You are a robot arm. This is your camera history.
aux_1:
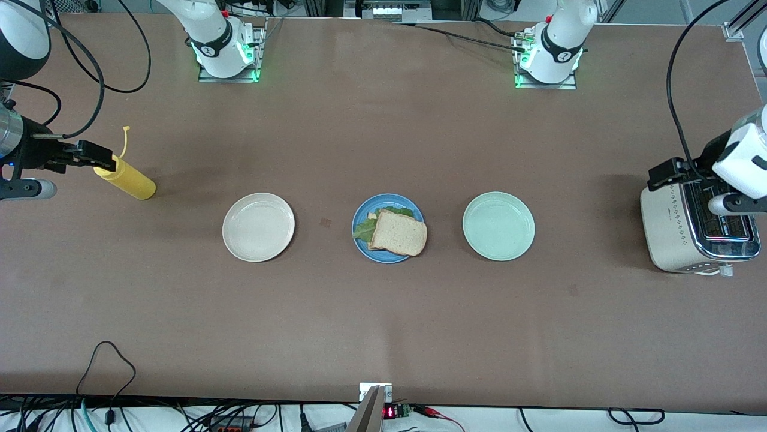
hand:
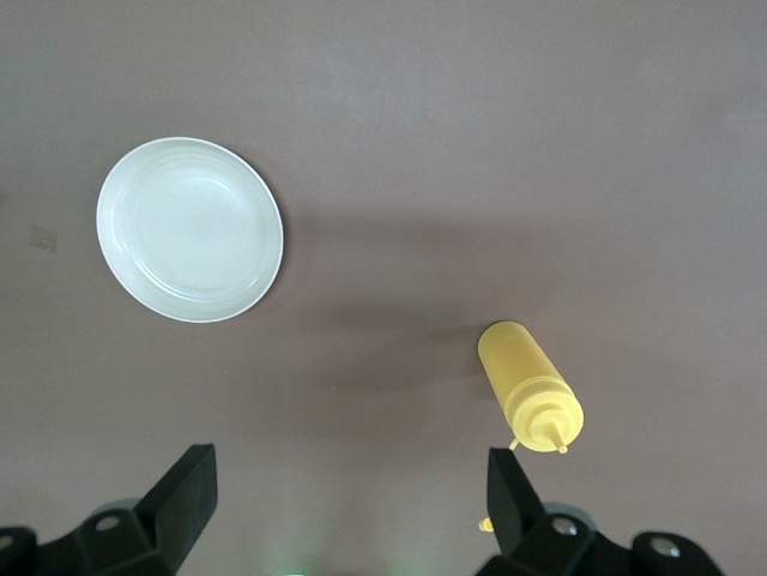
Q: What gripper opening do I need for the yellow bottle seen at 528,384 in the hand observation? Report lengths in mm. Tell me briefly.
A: About 61 millimetres, judging by the image.
